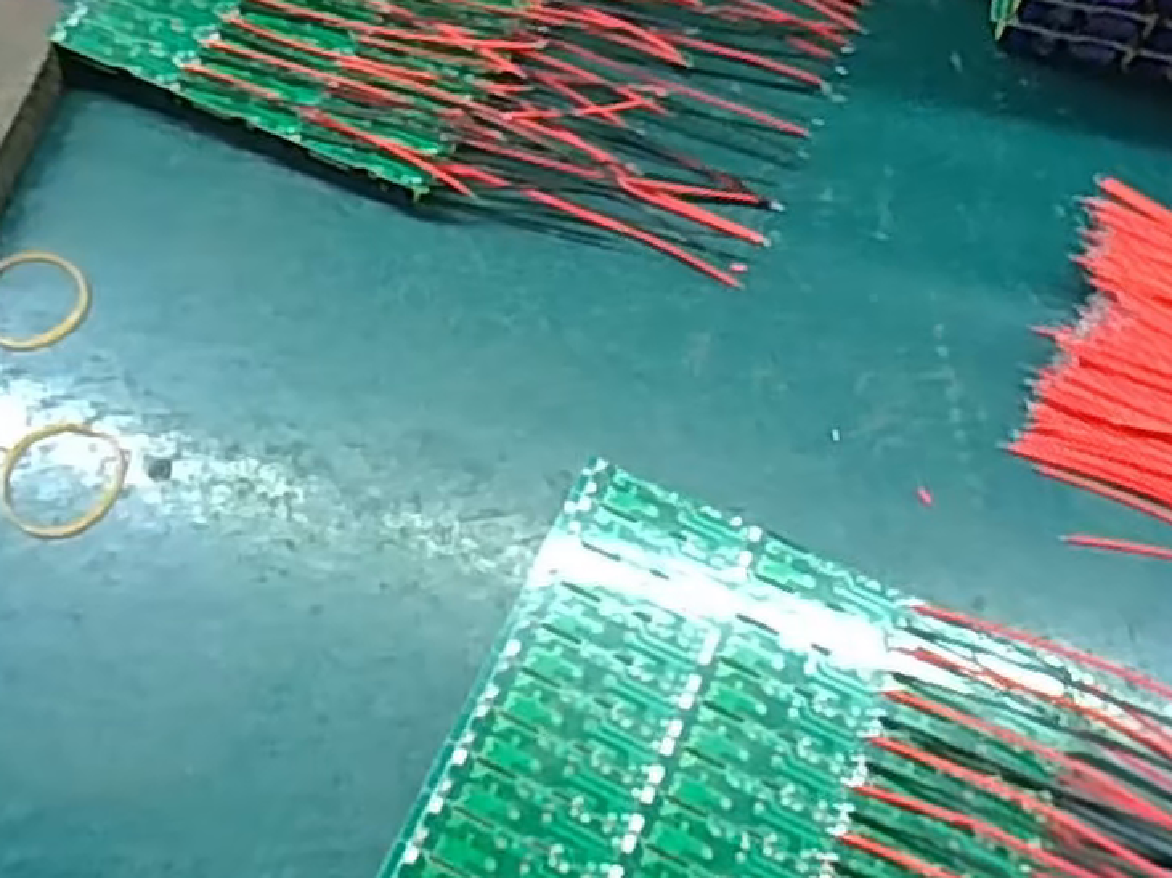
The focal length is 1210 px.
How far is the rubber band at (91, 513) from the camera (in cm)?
30.6
